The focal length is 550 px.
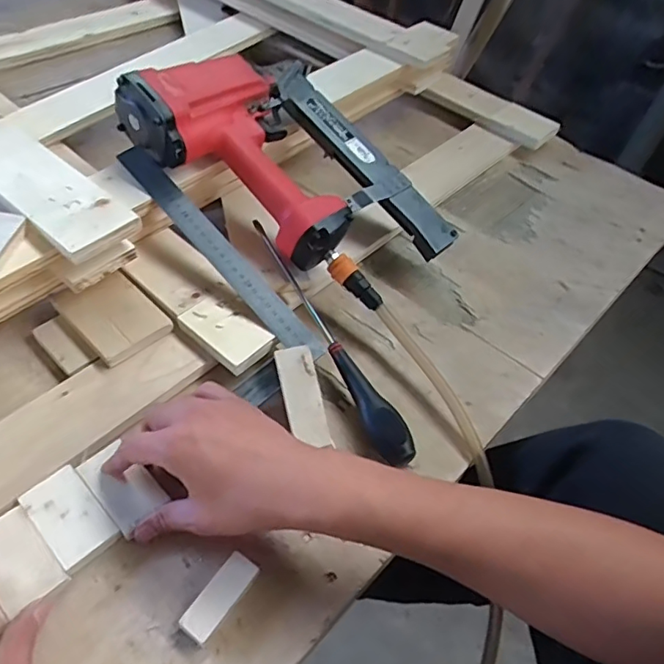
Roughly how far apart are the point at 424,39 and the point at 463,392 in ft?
2.12

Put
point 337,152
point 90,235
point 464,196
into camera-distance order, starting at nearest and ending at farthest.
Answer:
point 90,235, point 337,152, point 464,196

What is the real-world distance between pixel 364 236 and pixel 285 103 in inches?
7.19

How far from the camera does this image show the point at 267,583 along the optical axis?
406mm

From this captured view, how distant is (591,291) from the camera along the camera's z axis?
61.8 centimetres

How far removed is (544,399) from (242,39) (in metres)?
0.96

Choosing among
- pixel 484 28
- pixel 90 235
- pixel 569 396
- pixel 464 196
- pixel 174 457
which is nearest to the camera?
pixel 174 457

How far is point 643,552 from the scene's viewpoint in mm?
321

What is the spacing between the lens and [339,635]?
969 mm

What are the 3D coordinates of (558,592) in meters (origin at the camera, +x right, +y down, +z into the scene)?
(0.133, 0.153, 0.323)

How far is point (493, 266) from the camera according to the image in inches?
25.69

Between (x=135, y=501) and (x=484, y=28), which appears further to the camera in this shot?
(x=484, y=28)

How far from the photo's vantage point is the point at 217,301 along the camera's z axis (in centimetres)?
54.3

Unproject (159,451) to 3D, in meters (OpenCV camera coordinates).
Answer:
(-0.119, 0.083, 0.378)

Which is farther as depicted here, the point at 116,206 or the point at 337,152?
the point at 337,152

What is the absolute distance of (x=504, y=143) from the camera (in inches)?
33.10

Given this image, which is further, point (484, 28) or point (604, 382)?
point (484, 28)

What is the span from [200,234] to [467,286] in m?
0.30

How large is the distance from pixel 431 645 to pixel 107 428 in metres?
0.78

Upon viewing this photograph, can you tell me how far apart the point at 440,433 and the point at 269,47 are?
0.83m

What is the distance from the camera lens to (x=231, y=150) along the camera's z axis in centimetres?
57.5

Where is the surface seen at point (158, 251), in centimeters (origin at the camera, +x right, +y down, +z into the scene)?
(-18.5, -8.6, 58.5)

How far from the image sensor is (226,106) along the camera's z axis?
1.938 ft
